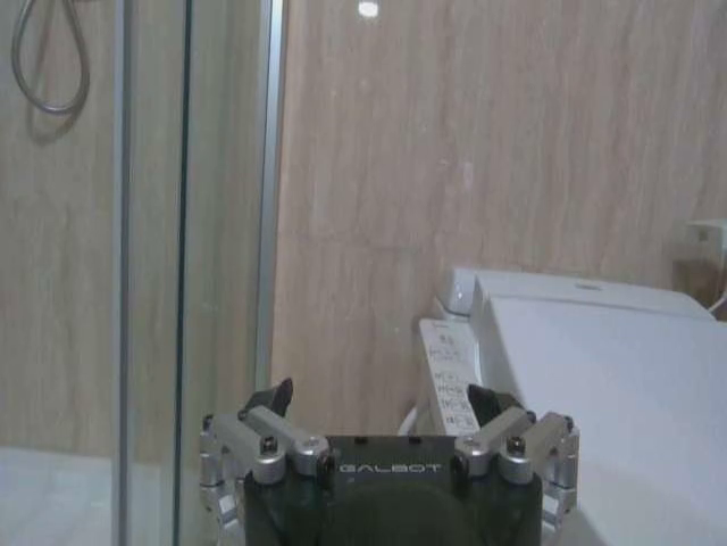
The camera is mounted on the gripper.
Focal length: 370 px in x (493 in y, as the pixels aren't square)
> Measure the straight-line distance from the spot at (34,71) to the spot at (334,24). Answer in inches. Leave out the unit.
24.1
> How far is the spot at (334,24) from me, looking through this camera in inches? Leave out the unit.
30.0
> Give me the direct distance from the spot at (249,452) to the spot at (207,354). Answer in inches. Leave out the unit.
22.6
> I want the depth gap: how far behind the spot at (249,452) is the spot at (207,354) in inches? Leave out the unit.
20.5
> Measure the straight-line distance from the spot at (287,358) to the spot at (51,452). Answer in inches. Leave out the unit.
20.8
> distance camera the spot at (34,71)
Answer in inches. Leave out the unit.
29.5
